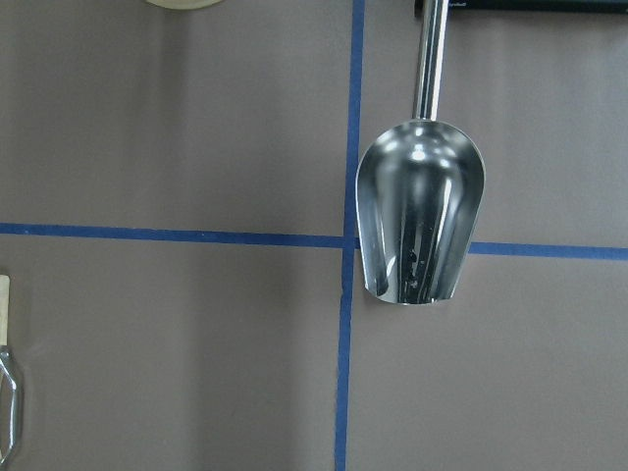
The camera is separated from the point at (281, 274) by 0.392 meters.
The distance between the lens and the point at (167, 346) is 0.397 meters.
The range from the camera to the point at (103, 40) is 0.409 meters.
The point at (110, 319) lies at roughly 0.401 meters from the camera.
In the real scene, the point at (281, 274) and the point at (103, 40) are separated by 0.265 meters, point to point.
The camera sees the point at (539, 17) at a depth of 0.385 meters.
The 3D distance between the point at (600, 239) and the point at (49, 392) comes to 0.493 meters.
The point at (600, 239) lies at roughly 0.376 meters from the camera.
